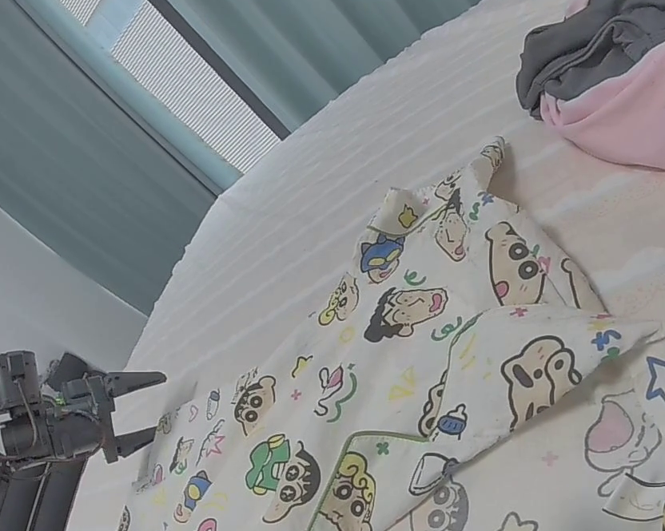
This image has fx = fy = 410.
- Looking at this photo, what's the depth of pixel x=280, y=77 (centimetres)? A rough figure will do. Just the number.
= 161
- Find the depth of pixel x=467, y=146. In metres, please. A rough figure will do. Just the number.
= 0.41
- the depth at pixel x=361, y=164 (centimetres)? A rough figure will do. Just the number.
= 62
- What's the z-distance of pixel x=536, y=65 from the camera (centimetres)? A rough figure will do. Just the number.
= 28
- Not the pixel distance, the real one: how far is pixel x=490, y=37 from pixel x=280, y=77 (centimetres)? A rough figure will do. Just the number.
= 110
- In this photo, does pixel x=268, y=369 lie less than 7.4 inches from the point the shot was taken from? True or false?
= false
